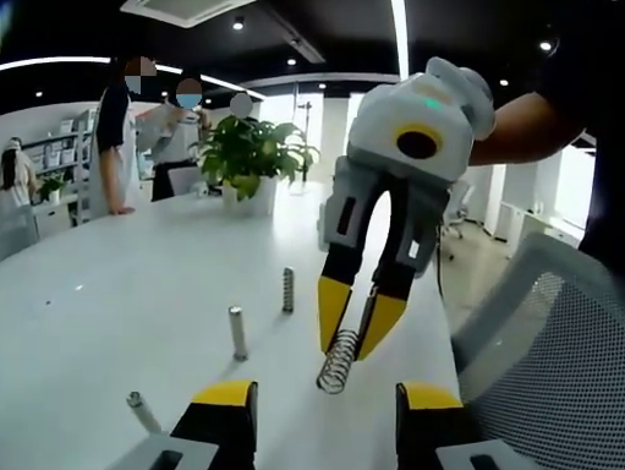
lens-to-spot at (x=180, y=208) distance (cm) = 94
lens-to-spot at (x=542, y=278) distance (cm) = 18
lens-to-spot at (x=317, y=114) distance (cm) = 514
lens-to-spot at (x=285, y=249) distance (cm) = 54
lens-to-spot at (x=239, y=148) distance (cm) = 73
lens-to-spot at (x=120, y=293) distance (cm) = 32
viewer distance to the spot at (x=461, y=294) (cm) = 200
distance between the spot at (x=239, y=148) and the spot at (x=285, y=249) (cm) = 38
